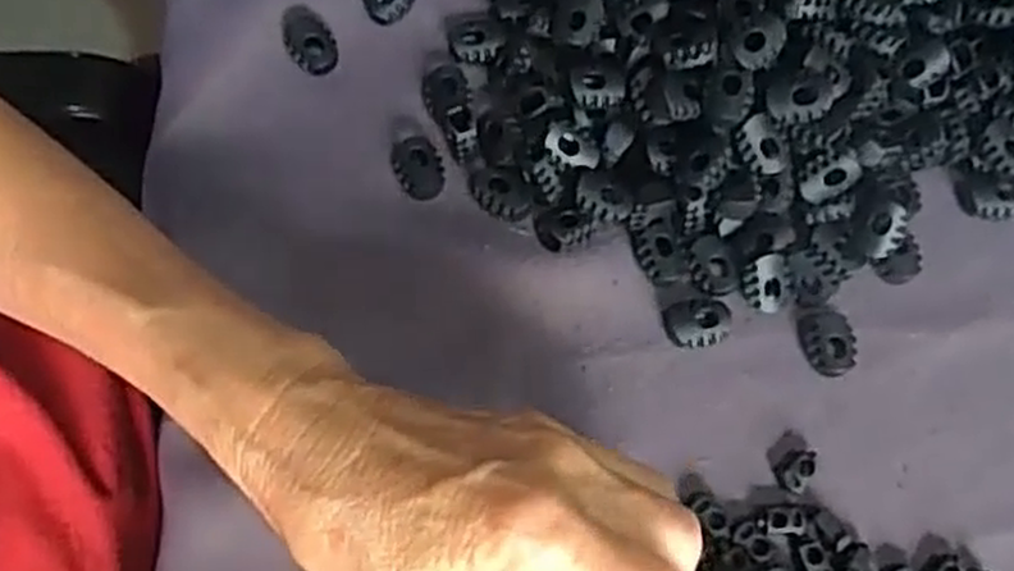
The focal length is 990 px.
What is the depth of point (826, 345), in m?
0.34
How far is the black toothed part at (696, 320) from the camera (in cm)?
34.8
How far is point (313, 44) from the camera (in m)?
0.37
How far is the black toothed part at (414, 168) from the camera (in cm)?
35.7
